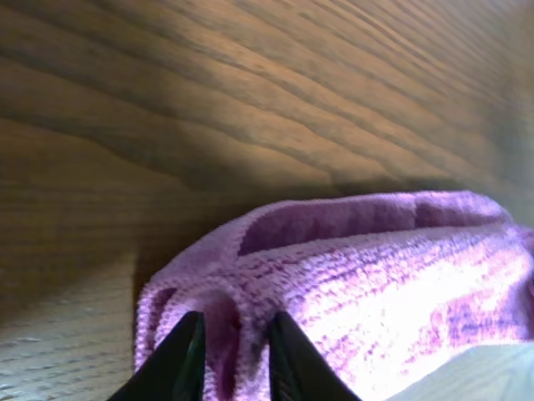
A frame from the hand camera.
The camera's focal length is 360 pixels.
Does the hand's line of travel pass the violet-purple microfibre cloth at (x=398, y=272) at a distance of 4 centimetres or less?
no

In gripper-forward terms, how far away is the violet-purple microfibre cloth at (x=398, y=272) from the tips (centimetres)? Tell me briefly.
Roughly 4.2 centimetres.

